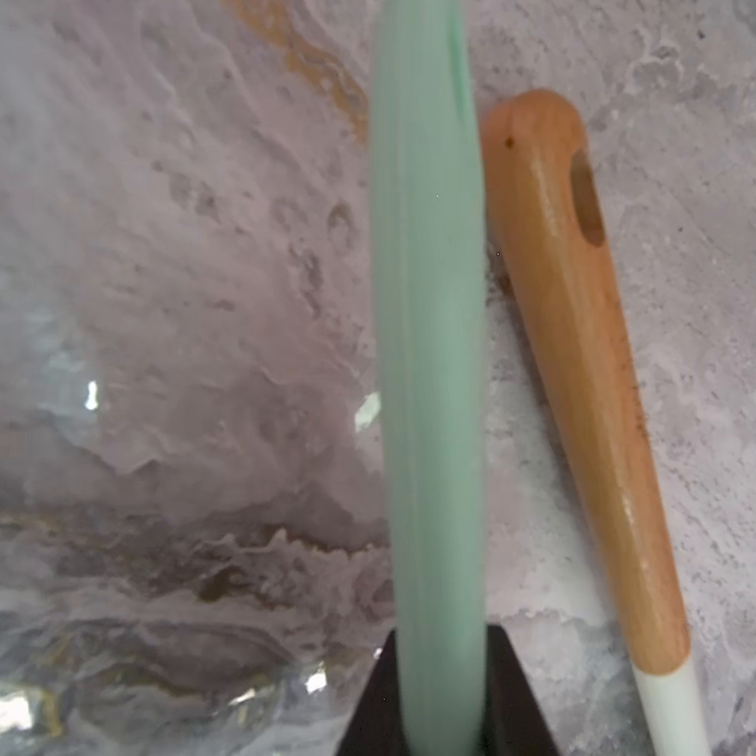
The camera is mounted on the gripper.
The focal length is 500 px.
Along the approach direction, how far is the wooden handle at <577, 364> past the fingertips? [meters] 0.027 m
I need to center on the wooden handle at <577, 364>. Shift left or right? Right
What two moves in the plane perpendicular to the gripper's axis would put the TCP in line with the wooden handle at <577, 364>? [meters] Right 0.026 m / up 0.044 m
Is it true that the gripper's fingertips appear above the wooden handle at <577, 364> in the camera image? No
